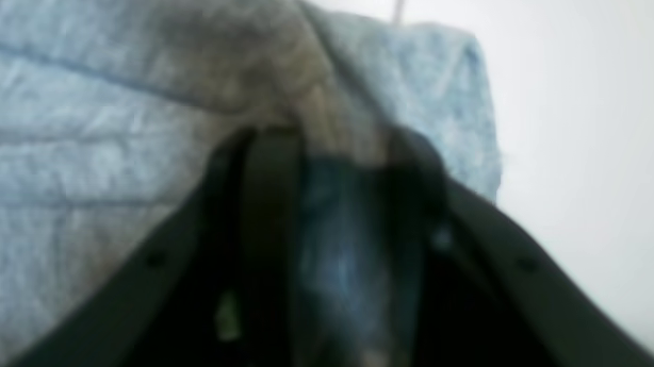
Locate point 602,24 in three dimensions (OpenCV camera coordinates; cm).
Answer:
(5.8, -3.3, 12.3)

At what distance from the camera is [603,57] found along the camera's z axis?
0.123 meters

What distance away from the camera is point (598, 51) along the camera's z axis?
12.3cm

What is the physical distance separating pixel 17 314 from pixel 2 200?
0.078 feet

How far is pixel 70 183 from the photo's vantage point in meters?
0.116

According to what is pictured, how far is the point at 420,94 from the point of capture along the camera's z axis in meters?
0.114

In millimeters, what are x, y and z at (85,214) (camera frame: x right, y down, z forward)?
(-48, 6, 117)

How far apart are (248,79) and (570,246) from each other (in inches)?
3.12

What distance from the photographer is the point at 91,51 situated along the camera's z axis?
114mm

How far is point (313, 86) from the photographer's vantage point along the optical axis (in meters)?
0.111

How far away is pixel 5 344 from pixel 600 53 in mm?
138

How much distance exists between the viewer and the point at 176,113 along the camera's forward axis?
0.116 m

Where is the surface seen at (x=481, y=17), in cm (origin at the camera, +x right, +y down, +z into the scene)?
(3.2, -3.4, 12.3)

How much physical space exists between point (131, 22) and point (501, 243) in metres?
0.078

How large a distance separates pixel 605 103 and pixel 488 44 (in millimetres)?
28

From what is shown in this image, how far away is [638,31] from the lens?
0.122m

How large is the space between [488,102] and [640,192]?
0.131 feet

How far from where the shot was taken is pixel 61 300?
0.120 m
